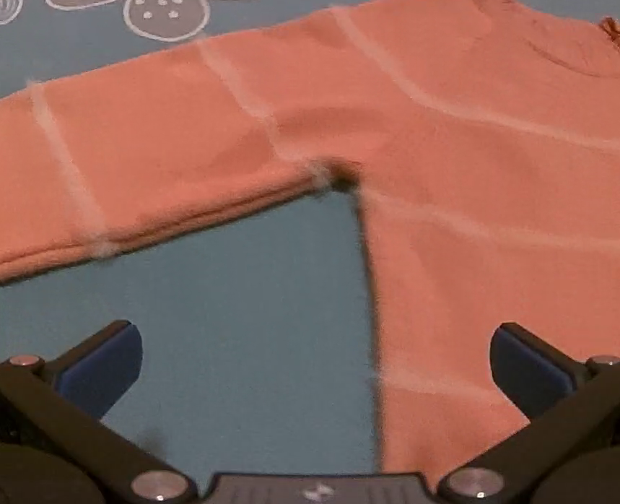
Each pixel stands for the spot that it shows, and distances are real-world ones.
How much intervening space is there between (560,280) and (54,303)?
25.7 centimetres

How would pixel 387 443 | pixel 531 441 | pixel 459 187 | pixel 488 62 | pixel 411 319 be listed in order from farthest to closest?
pixel 488 62 > pixel 459 187 > pixel 411 319 > pixel 387 443 > pixel 531 441

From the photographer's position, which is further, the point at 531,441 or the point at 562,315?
the point at 562,315

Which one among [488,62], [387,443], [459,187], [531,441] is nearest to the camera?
[531,441]

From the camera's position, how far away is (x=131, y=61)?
0.307 meters

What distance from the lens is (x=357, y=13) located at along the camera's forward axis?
365 mm

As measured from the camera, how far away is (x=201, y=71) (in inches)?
12.12

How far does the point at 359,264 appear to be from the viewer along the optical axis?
0.264 metres

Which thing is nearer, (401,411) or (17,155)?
(401,411)

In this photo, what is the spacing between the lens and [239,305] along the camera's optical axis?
0.244 metres

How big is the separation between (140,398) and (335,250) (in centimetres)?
11.7

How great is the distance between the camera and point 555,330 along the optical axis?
0.253 meters

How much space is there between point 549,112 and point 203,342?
0.280 metres

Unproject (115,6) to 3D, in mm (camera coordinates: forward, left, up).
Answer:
(345, 144, 176)

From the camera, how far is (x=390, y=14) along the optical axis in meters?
0.370

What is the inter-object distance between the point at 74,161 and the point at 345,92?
163 millimetres

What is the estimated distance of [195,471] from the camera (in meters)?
0.203

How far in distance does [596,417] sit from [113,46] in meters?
0.345

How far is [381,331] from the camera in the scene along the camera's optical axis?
234 millimetres

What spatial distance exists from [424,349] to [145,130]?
0.182 metres

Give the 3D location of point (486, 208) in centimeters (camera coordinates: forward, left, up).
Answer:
(28.7, -9.8, 2.3)

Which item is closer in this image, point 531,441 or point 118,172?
point 531,441

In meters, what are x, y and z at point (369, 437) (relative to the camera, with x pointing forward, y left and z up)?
(0.220, -0.025, -0.080)
